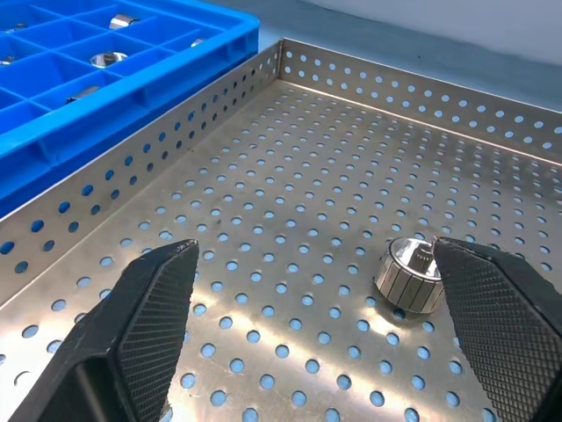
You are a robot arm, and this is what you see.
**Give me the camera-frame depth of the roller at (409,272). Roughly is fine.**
173 millimetres

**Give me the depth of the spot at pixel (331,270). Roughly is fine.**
205 millimetres

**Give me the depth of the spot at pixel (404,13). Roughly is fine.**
484 millimetres

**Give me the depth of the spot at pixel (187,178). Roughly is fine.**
251 millimetres

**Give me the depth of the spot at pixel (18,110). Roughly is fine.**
233 millimetres

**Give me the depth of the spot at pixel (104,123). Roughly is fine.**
214 millimetres

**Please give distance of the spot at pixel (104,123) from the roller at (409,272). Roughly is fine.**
196 millimetres

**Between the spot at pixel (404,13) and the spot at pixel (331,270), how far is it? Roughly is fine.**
441 millimetres

